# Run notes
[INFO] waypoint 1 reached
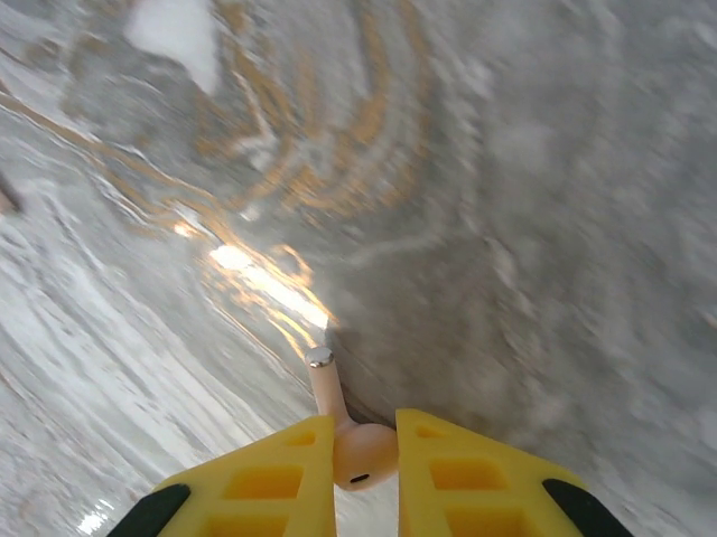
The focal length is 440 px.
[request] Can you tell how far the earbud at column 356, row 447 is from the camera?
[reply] Judging by eye, the earbud at column 356, row 447 is 90 millimetres from the camera.
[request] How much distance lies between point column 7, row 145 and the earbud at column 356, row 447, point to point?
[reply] The distance from point column 7, row 145 to the earbud at column 356, row 447 is 106 millimetres.
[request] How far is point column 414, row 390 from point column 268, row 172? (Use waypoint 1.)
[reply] Point column 414, row 390 and point column 268, row 172 sit about 55 millimetres from each other.
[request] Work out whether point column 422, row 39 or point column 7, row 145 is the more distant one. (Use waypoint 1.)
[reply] Comparing how far point column 422, row 39 and point column 7, row 145 are from the camera, the farther is point column 7, row 145.
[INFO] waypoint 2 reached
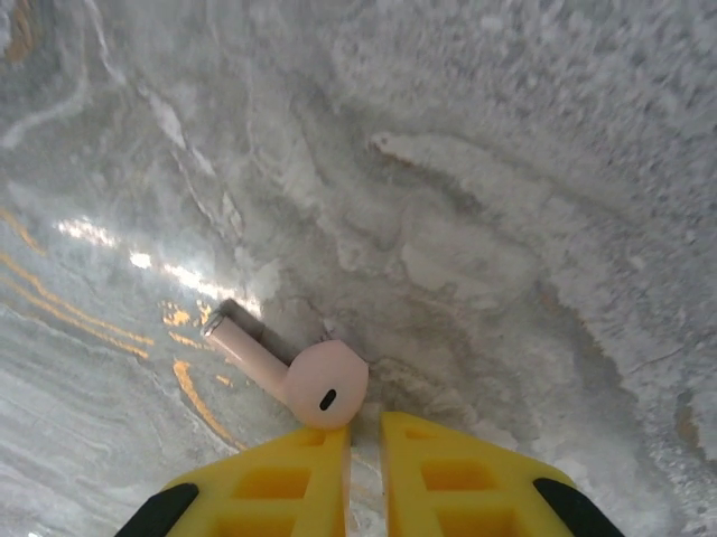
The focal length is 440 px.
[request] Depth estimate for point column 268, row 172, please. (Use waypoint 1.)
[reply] Looking through the camera, point column 268, row 172 is about 87 millimetres away.
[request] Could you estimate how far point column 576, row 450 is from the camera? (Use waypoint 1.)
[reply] Point column 576, row 450 lies at roughly 88 millimetres from the camera.
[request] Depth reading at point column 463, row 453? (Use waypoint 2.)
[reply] The camera sees point column 463, row 453 at a depth of 72 millimetres.
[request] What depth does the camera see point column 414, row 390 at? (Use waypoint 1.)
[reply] Point column 414, row 390 is at a depth of 93 millimetres.
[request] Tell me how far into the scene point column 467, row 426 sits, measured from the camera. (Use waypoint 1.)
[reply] Measured from the camera, point column 467, row 426 is 93 millimetres away.
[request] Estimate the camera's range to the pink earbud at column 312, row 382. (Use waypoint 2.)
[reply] The pink earbud at column 312, row 382 has a depth from the camera of 80 millimetres.
